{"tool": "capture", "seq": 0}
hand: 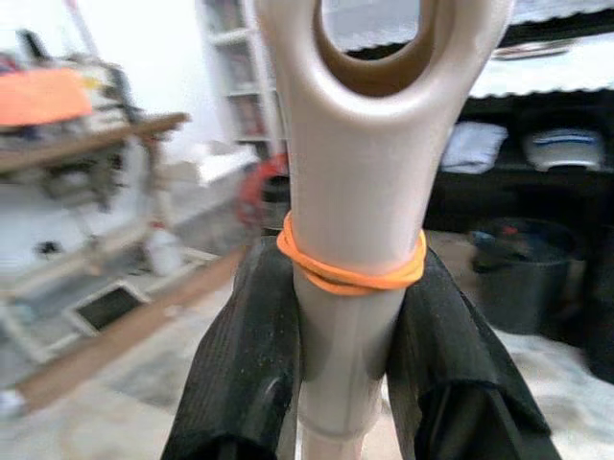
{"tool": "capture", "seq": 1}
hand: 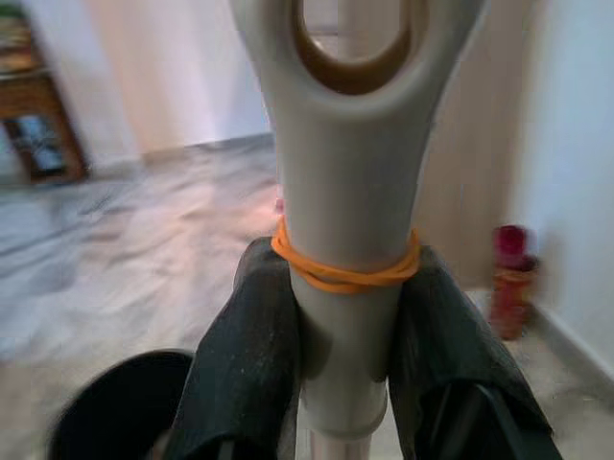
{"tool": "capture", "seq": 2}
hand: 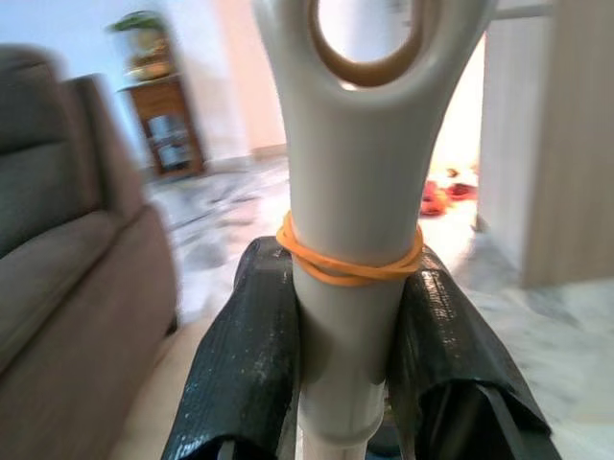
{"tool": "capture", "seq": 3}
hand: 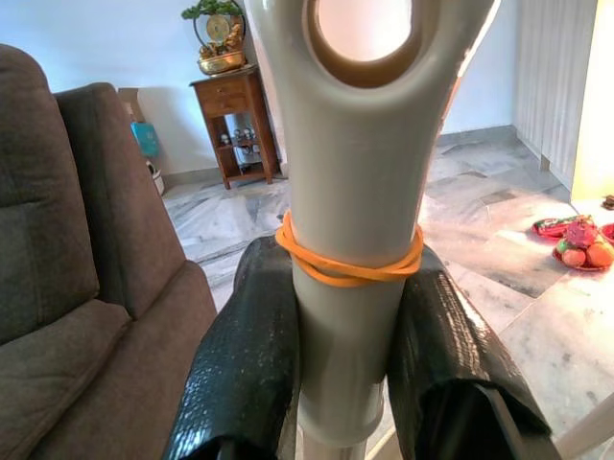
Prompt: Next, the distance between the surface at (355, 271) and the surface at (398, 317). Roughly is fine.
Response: about 2 cm

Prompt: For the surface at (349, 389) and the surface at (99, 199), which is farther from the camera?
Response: the surface at (99, 199)

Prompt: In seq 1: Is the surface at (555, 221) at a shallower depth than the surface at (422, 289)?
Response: no

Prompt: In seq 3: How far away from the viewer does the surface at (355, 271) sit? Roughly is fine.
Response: about 6 cm

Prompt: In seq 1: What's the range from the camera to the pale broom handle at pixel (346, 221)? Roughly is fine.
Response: about 6 cm

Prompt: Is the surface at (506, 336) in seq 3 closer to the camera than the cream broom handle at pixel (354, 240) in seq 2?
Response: no

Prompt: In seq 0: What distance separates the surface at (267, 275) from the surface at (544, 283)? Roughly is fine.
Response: about 112 cm

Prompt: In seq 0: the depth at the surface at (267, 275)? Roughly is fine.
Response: about 8 cm

